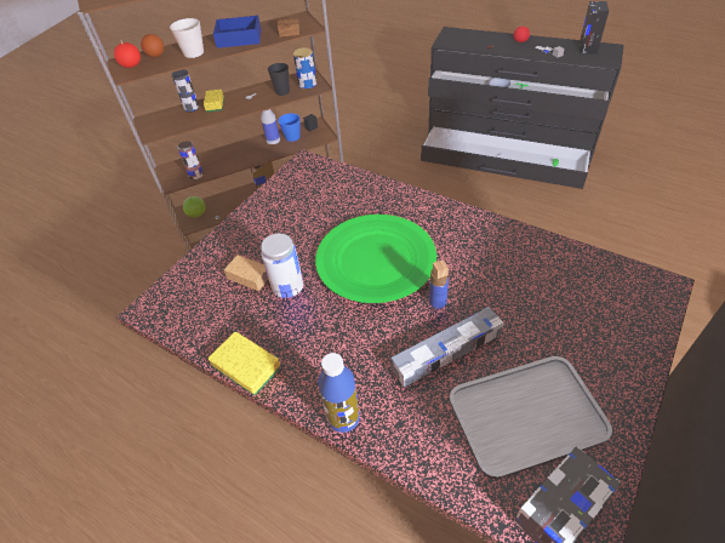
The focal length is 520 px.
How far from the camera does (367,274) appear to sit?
1070mm

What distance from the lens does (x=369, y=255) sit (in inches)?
43.54

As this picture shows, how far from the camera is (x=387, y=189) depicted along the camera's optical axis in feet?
4.102

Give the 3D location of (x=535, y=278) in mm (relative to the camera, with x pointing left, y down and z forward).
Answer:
(-346, 13, 1040)

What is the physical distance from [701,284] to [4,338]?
2.639 meters

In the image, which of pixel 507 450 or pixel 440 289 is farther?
pixel 440 289

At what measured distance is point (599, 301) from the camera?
0.992 m

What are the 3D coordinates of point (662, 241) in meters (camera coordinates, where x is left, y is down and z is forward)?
(-1.211, -0.120, 2.091)

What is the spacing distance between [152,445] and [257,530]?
455mm

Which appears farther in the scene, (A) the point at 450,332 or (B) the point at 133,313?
(B) the point at 133,313

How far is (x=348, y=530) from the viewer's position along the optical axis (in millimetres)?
1455

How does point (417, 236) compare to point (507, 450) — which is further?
point (417, 236)

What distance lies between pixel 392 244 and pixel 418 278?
118mm

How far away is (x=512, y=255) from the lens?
3.559 feet

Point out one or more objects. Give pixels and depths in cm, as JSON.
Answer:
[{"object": "box", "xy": [446, 346], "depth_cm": 90.3}, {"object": "cylinder", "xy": [438, 295], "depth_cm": 97.5}, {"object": "bottle", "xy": [338, 394], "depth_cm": 76.0}, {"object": "tray", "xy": [527, 416], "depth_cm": 84.6}]

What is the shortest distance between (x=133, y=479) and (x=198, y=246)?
878mm

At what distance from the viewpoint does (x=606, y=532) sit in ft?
2.390

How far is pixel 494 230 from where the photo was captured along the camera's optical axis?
113.5 centimetres
